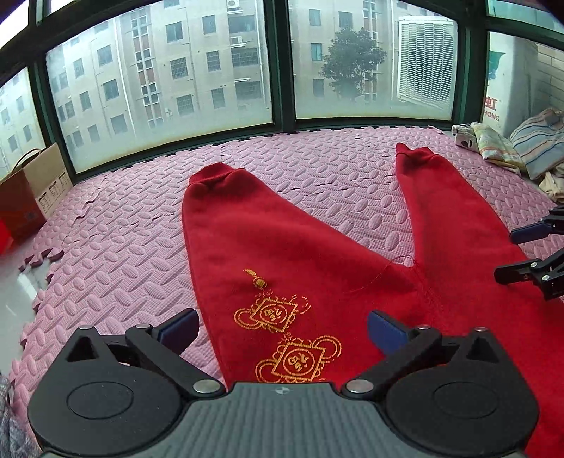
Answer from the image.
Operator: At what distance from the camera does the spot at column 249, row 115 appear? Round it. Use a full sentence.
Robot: The image puts the spot at column 249, row 115 at a depth of 58cm.
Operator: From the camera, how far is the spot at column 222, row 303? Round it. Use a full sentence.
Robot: Judging by eye, the spot at column 222, row 303 is 19cm from the camera.
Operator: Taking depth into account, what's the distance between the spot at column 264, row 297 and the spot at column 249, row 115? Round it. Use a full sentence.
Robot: The spot at column 264, row 297 and the spot at column 249, row 115 are 53cm apart.
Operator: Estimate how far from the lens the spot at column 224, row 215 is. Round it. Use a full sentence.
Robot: The camera's distance to the spot at column 224, row 215 comes out to 29cm.
